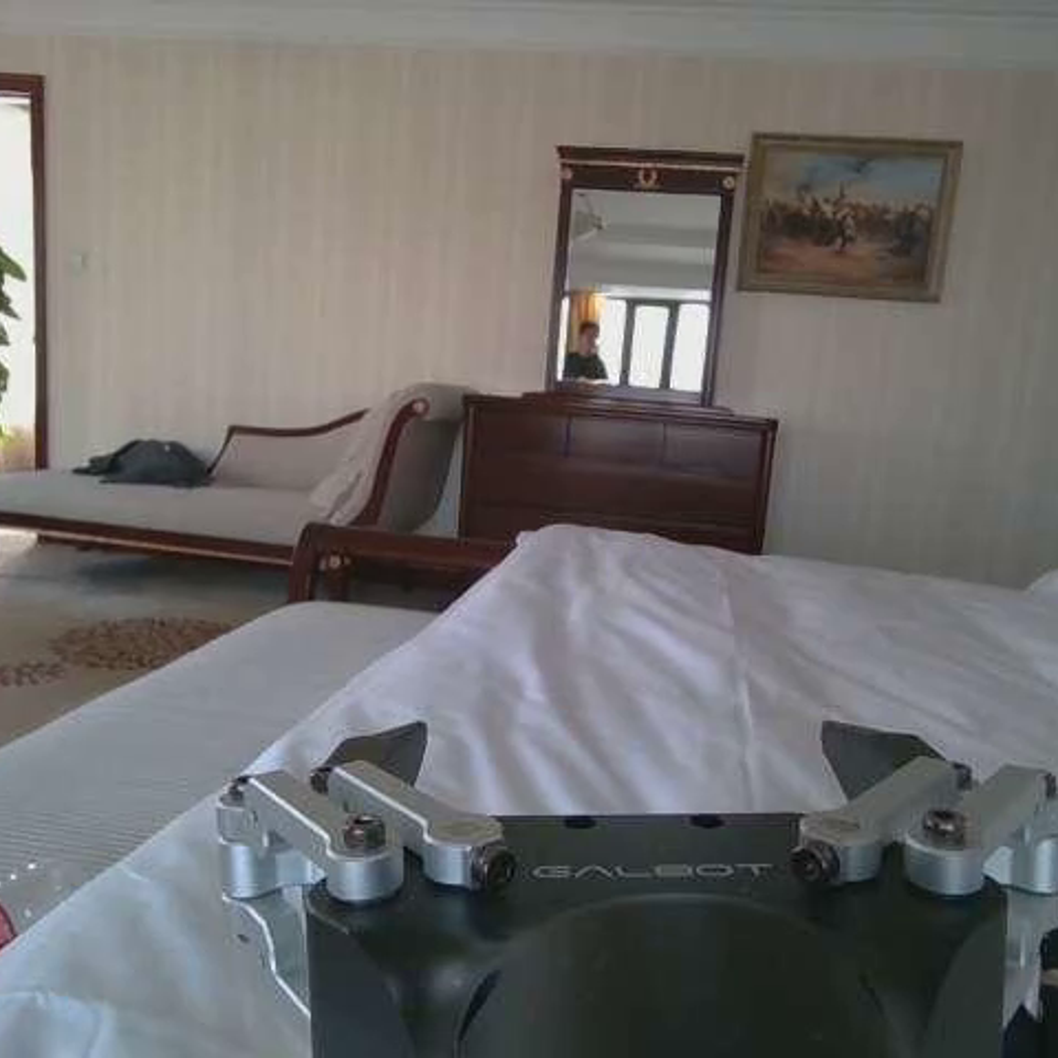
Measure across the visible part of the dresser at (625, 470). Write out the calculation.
Physical size: about 114.2 cm
Opposite edges: (464, 463), (768, 478)
Size in the image = sqrt((768 - 464)^2 + (478 - 463)^2) = 304 px
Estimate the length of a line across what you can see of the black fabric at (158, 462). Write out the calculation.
Physical size: about 46.6 cm
Opposite edges: (94, 458), (206, 465)
Size in the image = sqrt((206 - 94)^2 + (465 - 458)^2) = 112 px
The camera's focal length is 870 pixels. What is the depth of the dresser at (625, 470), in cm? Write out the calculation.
Depth = focal length * physical size / size in the image = 870 * 114.2 / 304 = 326.8 cm
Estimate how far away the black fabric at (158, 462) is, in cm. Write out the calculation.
Depth = focal length * physical size / size in the image = 870 * 46.6 / 112 = 362.0 cm
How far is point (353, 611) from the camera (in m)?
1.693
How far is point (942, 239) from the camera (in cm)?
342.1
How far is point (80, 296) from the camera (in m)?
3.949
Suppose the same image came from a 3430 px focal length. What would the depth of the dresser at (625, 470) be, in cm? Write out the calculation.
Depth = focal length * physical size / size in the image = 3430 * 114.2 / 304 = 1288.5 cm
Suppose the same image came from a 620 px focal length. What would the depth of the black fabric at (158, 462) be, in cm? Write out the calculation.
Depth = focal length * physical size / size in the image = 620 * 46.6 / 112 = 258.0 cm
